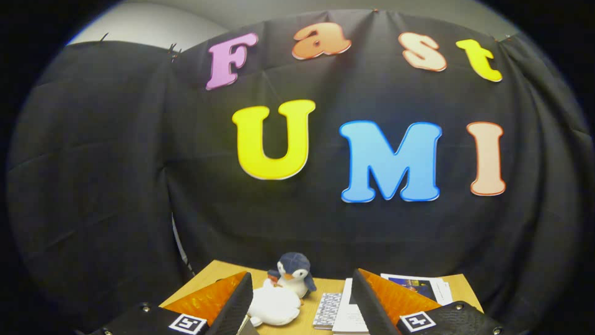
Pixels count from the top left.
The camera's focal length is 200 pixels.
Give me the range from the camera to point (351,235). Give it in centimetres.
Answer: 69.2 centimetres
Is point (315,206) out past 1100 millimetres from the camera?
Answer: No
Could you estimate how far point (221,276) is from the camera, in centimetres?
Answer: 73.2 centimetres
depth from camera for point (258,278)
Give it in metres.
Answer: 0.718 metres
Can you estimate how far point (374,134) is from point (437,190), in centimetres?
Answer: 30.8 centimetres
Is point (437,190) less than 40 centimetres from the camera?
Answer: No
